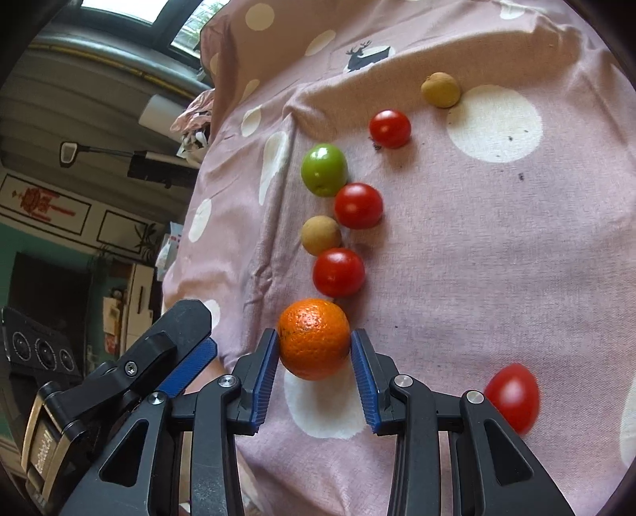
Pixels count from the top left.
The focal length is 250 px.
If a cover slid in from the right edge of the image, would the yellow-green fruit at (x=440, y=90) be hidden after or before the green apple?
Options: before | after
before
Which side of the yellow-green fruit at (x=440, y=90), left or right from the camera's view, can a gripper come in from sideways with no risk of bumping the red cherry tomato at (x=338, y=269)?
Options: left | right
right
